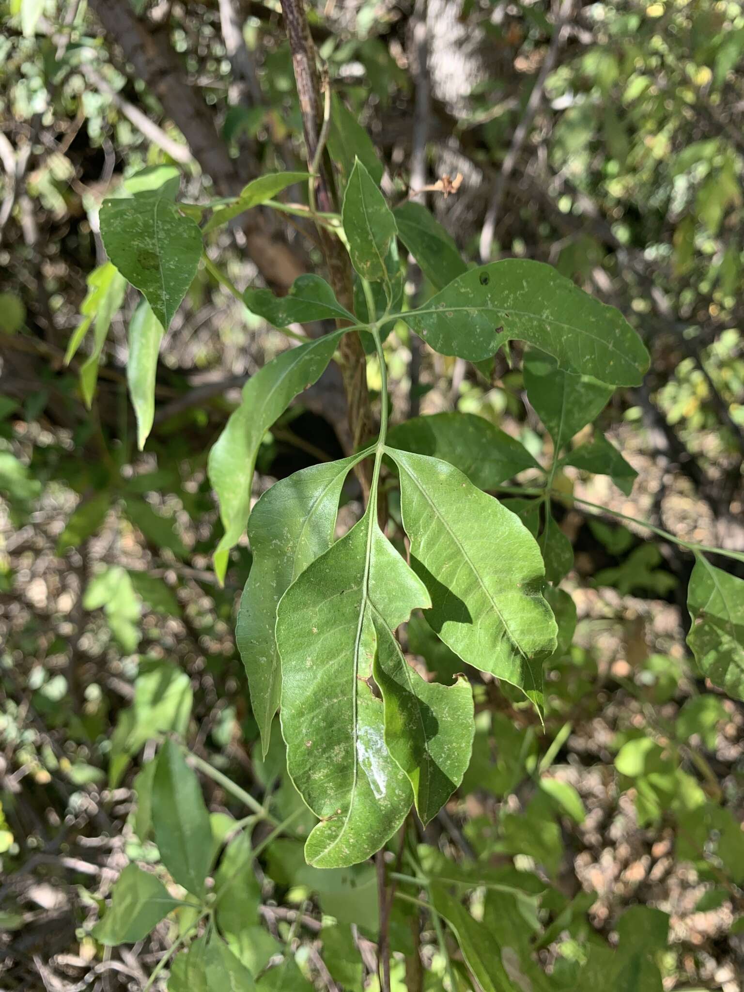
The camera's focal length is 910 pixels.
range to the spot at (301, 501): 233mm.
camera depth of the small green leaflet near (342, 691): 214mm.
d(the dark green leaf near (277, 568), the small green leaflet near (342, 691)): 37mm.
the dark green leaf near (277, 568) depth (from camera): 232mm.
